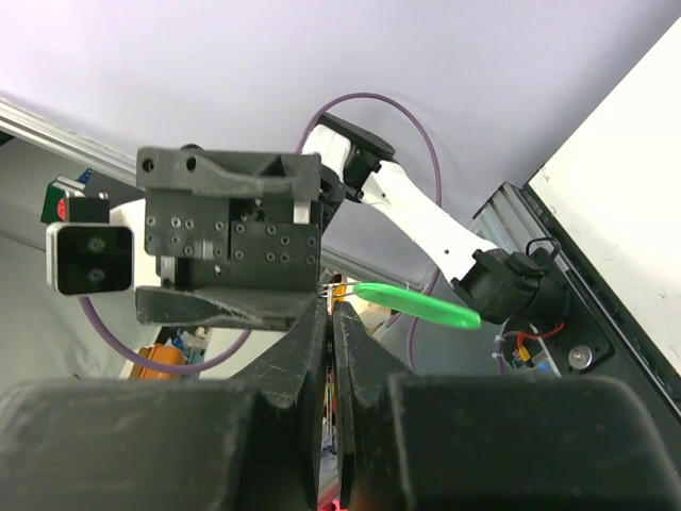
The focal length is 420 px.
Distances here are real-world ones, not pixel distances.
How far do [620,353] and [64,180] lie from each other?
2.979 m

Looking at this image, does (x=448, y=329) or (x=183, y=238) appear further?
(x=448, y=329)

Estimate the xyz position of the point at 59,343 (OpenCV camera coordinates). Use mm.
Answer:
(-1703, 544, 2528)

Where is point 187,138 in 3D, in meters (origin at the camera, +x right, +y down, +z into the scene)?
(-0.254, -0.194, 0.705)

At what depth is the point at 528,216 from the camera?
0.684 meters

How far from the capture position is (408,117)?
2.267 ft

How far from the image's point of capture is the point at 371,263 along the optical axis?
0.876m

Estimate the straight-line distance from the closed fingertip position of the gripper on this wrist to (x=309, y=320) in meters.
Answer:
0.031

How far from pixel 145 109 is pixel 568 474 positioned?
0.764 m

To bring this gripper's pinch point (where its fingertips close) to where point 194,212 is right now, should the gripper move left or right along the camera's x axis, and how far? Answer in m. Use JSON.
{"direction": "left", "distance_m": 0.077}

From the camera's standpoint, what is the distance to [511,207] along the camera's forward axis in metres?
0.732

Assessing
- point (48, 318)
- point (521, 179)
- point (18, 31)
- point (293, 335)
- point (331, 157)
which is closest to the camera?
point (293, 335)

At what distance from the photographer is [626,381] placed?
44.6 cm

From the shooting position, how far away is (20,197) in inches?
106.27

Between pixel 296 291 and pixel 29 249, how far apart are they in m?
3.377

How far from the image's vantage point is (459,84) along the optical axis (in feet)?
2.172

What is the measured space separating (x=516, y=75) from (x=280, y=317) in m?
0.642

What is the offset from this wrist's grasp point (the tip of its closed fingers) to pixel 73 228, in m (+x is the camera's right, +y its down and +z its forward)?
(-0.146, -0.033, 0.085)

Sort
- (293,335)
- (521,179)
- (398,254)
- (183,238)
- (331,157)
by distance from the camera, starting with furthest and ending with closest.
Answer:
(398,254) → (521,179) → (331,157) → (183,238) → (293,335)

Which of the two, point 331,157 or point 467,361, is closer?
point 331,157

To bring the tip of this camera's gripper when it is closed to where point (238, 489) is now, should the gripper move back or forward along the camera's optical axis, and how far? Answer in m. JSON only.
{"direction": "back", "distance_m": 0.115}

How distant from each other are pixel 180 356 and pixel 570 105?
2351 mm

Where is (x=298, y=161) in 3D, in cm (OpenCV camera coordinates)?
(-2.1, -4.8, 21.7)

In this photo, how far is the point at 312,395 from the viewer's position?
7.9 centimetres

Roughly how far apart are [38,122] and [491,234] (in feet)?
2.574

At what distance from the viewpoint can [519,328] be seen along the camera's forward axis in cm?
58.9

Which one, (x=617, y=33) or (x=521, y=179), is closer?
(x=617, y=33)
